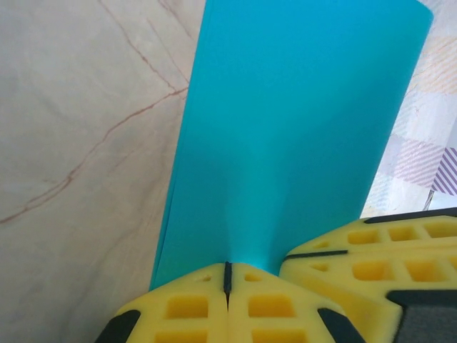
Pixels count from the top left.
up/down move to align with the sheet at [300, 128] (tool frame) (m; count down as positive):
-0.046
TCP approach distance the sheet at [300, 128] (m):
0.016
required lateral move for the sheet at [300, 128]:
right
